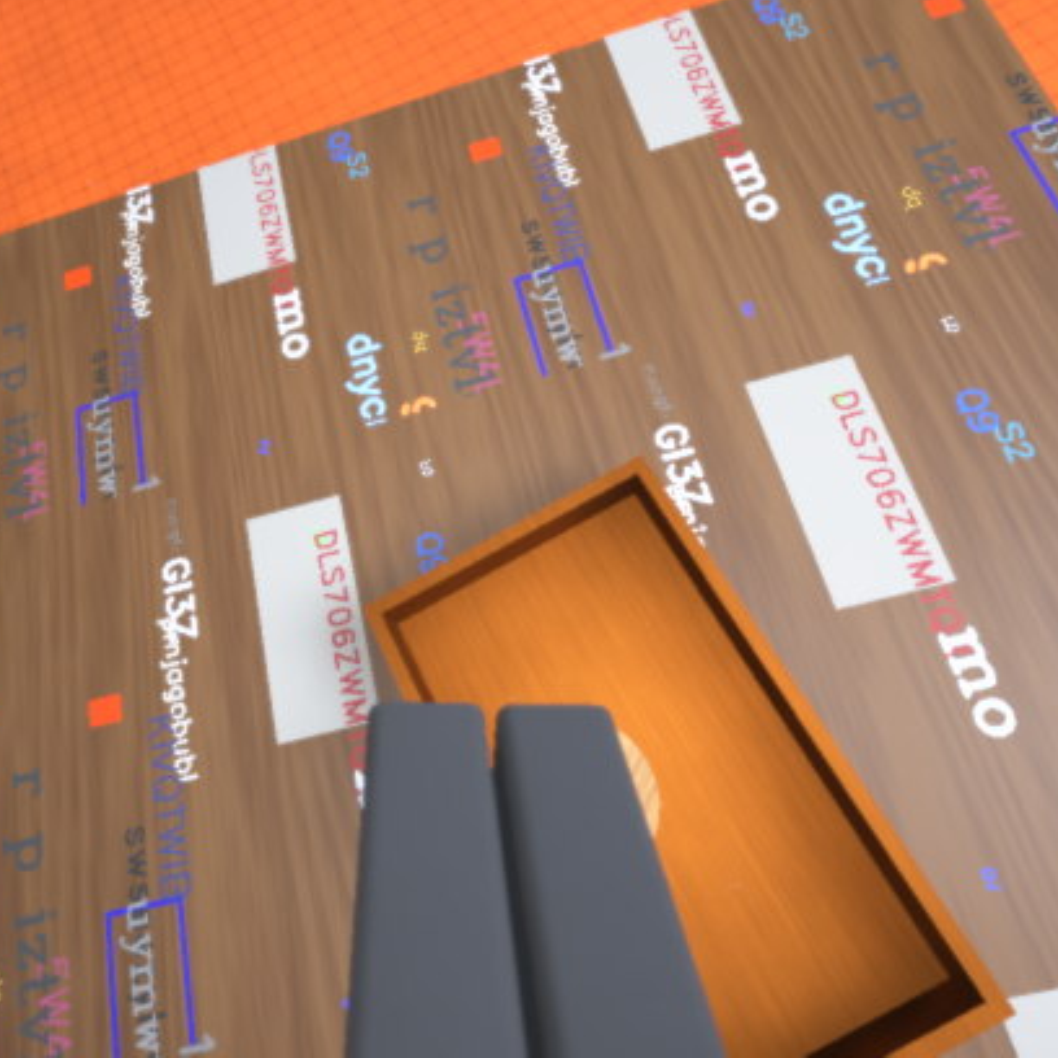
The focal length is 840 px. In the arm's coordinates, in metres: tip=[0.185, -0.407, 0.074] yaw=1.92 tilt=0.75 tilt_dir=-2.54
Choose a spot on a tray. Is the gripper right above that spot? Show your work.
Tray: pixel (727, 763)
Going straight down, the gripper lands at: (555, 760)
Offset right in the picture ≈ 0.050 m
Offset up in the picture ≈ -0.001 m
Picture right, in the arm's axes = (cos(yaw), sin(yaw)) = (cos(1.92), sin(1.92)) = (-0.342, 0.940)
Picture up, in the arm's axes = (-sin(yaw), cos(yaw)) = (-0.940, -0.342)
Move = offset right × picture right + offset up × picture up = 0.050 × (-0.342, 0.940) + (-0.001) × (-0.940, -0.342) = (-0.016, 0.047) m
New position = tip + move = (0.185, -0.407) + (-0.016, 0.047) = (0.169, -0.360) m
Length of the move = √((-0.016)² + 0.047²) = 0.050 m
Lined up (within 0.02 m)? 0.050 ≥ 0.02, so no
